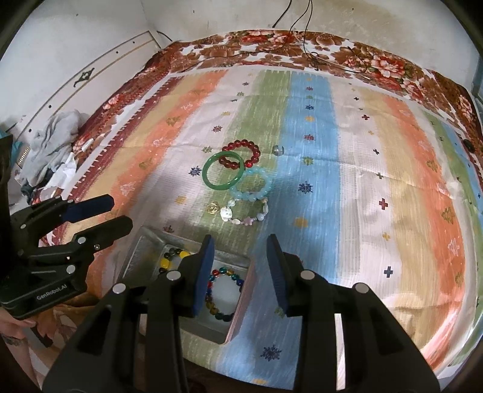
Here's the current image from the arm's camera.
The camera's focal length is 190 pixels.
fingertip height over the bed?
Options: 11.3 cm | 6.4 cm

11.3 cm

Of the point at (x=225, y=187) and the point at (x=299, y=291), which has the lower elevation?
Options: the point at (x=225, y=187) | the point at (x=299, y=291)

the point at (x=225, y=187)

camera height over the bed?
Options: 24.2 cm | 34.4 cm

24.2 cm

